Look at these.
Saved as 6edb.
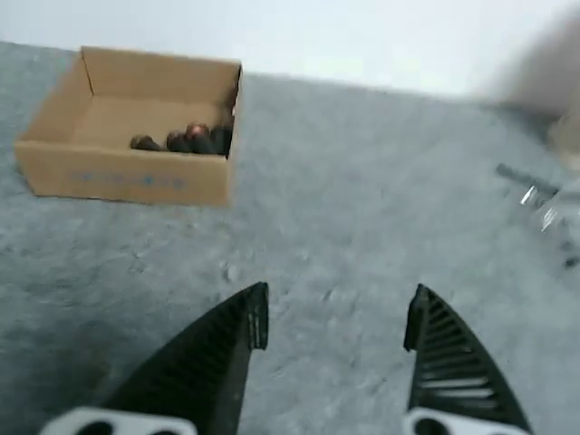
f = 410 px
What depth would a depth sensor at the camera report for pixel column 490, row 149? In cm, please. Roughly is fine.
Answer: approx. 40 centimetres
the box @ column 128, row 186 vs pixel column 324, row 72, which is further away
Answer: pixel column 324, row 72
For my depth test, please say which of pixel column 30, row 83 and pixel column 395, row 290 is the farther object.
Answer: pixel column 30, row 83
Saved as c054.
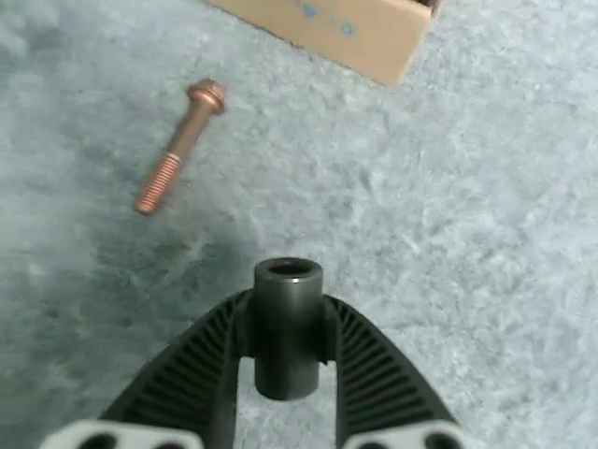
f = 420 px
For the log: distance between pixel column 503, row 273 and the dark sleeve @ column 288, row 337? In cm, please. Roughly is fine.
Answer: approx. 14 centimetres
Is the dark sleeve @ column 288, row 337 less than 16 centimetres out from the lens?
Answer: yes
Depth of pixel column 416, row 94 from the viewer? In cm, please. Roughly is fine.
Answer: approx. 25 centimetres
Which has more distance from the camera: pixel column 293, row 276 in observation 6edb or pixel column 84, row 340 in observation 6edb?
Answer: pixel column 293, row 276 in observation 6edb
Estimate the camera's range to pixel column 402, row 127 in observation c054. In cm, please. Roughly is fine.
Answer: approx. 24 centimetres
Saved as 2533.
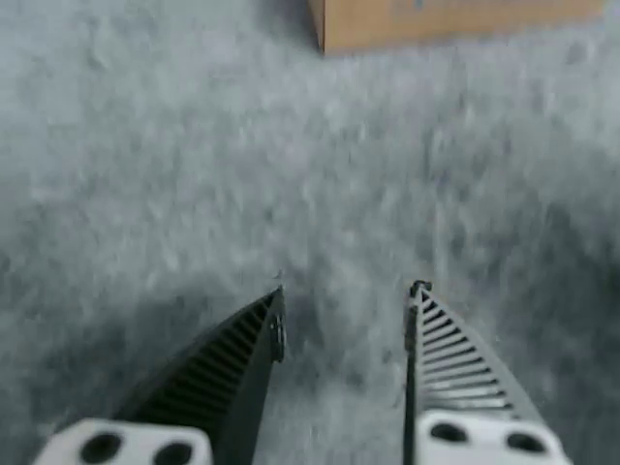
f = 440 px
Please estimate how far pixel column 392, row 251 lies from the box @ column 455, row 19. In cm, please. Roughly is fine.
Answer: approx. 13 centimetres
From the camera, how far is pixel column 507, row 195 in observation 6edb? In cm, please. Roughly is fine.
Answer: approx. 36 centimetres
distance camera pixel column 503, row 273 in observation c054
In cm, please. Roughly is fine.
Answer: approx. 21 centimetres
